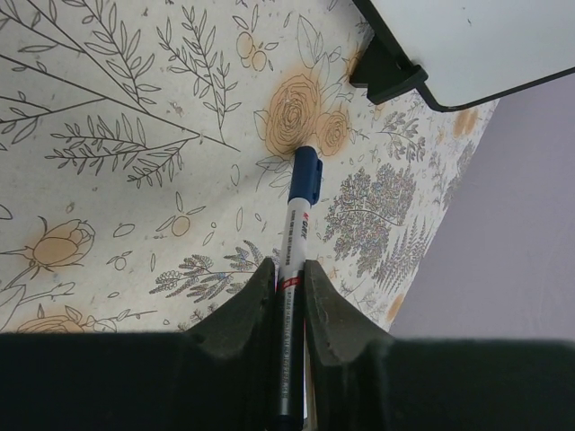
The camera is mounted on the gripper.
the whiteboard located at x=487, y=45 depth along approach from the fingertips (cm): 10.2
the whiteboard located at x=487, y=45 L-R distance from jaws (cm; use signs: + is right): +9.5
